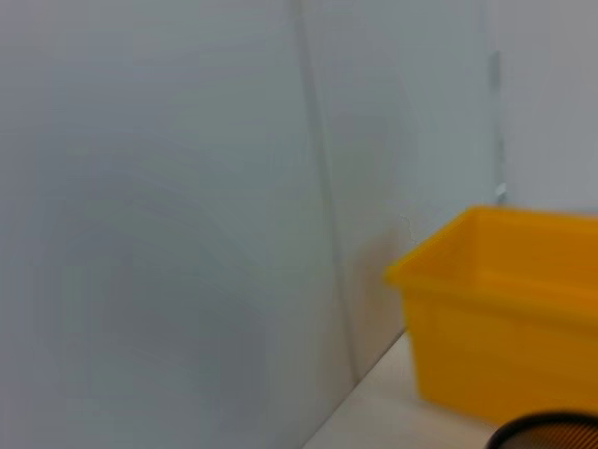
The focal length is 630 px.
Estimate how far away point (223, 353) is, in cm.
39.3
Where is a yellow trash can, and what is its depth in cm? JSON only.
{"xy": [506, 321], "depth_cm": 40.6}
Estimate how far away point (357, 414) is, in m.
0.503
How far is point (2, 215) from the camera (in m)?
0.268
